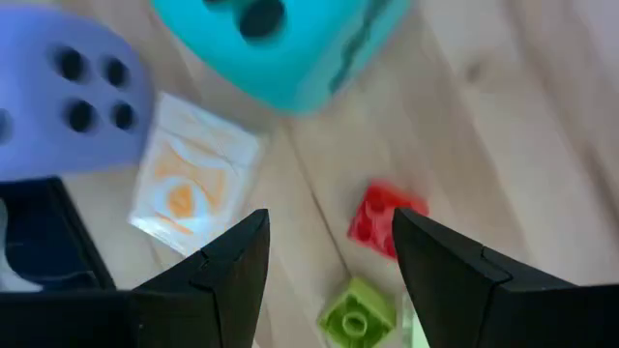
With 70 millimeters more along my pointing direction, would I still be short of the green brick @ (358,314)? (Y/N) N
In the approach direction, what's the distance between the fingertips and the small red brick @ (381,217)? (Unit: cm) 4.3 centimeters forward.
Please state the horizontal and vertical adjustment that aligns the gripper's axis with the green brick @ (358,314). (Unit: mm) It's 16 millimeters right and 74 millimeters down.
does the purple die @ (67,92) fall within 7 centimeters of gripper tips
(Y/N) N
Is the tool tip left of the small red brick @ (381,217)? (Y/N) Y
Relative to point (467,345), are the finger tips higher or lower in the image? The finger tips are higher in the image.
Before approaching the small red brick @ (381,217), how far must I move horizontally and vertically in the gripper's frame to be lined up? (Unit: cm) Shift 2.6 centimeters right and 2.0 centimeters down.
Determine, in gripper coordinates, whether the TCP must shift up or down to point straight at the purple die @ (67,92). Shift up.
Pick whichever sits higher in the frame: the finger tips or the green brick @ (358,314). In the frame, the finger tips appear higher than the green brick @ (358,314).
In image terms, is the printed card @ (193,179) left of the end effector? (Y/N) Y
